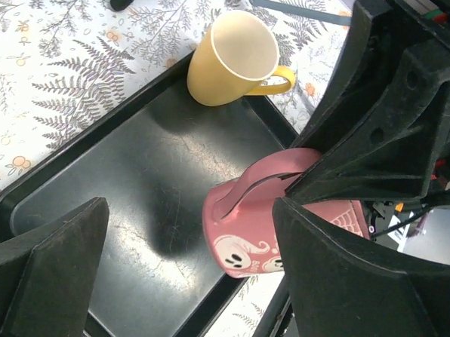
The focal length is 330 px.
**Going by the photo, to move the mug at 236,54 to where the black tray at 167,146 is, would you go right or left?**
left

**Is advancing the gripper 9 centimetres too little to take its fingertips up to the black tray at 167,146? Return a boolean.**
true

**To get to the mug at 236,54, does the black tray at 167,146 need to travel up or down in the frame?**
up

